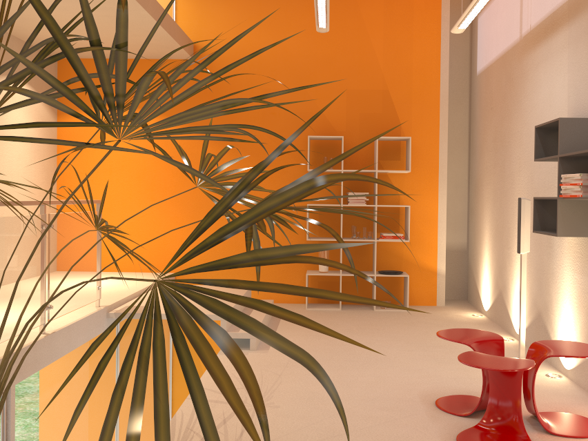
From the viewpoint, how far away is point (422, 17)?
7.26 metres

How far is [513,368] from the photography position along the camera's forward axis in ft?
10.1

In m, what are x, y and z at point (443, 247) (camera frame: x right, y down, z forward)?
(1.81, 0.33, 7.34)

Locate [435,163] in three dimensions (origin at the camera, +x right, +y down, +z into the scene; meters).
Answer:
(1.71, -0.68, 7.31)

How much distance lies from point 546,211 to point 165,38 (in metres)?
4.24

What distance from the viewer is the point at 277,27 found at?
7355 mm

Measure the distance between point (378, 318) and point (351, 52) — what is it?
10.4ft

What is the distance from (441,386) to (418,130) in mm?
3831

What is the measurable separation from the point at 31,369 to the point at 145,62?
453 cm

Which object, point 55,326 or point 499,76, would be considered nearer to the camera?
point 55,326

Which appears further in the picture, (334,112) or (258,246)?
(334,112)

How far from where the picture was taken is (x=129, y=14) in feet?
18.4

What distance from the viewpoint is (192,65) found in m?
7.43

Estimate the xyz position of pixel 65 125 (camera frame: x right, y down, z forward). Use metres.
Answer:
(-0.60, -0.25, 1.63)

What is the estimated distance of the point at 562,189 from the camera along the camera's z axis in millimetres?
3886

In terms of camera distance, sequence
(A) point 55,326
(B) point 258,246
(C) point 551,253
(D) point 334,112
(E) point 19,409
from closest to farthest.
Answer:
(B) point 258,246 < (E) point 19,409 < (A) point 55,326 < (C) point 551,253 < (D) point 334,112

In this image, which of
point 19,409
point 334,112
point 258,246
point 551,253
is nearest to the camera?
point 258,246

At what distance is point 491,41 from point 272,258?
20.3 ft

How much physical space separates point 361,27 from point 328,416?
5086 millimetres

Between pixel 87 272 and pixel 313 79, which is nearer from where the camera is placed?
pixel 87 272

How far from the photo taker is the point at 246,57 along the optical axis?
59.7 inches

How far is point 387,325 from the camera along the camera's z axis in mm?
6235

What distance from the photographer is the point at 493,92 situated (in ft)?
21.5
